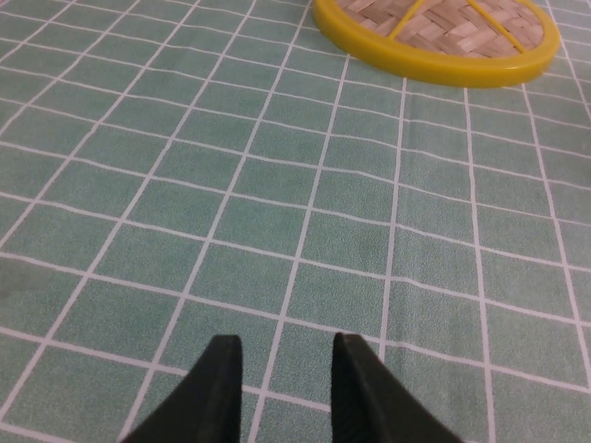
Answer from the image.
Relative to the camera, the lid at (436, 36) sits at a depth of 18.9 in.
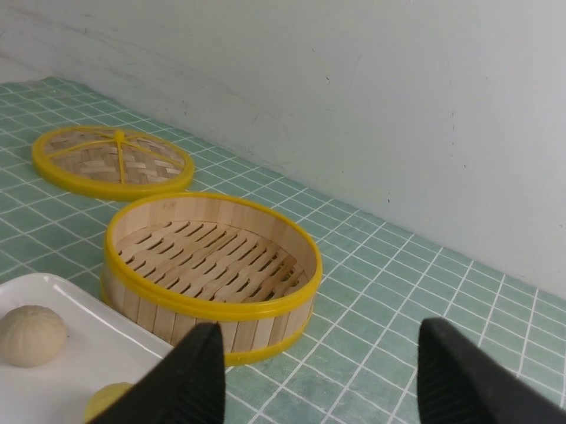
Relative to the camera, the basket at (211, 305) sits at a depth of 18.4 in.
